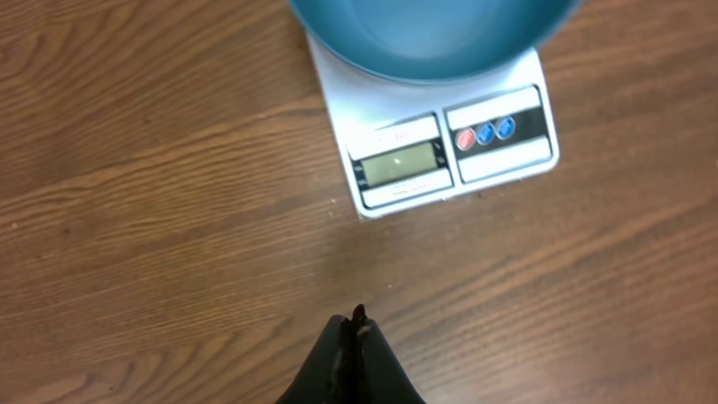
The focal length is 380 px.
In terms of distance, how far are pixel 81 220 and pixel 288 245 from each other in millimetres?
178

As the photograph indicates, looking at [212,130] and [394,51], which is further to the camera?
[212,130]

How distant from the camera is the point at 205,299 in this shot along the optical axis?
305mm

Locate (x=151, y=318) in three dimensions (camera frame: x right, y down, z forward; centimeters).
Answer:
(-17.3, 9.7, 30.8)

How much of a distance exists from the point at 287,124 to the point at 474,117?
5.58 inches

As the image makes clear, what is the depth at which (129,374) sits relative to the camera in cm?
31.1

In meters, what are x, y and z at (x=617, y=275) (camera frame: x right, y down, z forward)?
(0.197, 0.056, 0.283)

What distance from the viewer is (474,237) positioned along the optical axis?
28.9 centimetres

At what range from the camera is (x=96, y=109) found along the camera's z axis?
30.6cm

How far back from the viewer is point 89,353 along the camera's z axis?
31.3cm

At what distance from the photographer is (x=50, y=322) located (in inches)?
12.36

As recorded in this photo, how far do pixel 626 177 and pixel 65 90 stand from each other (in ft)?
1.486

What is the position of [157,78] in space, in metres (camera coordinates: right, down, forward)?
(-0.164, -0.100, 0.302)

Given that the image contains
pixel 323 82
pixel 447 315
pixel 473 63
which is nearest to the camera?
pixel 473 63

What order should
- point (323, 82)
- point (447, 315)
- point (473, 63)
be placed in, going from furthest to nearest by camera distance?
1. point (447, 315)
2. point (323, 82)
3. point (473, 63)

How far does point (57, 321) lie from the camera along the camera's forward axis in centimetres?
31.4

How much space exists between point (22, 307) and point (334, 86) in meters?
0.324

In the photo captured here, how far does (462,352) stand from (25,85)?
1.379 ft

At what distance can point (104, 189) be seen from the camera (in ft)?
1.008

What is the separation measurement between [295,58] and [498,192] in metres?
0.190

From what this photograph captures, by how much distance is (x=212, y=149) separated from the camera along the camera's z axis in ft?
0.986
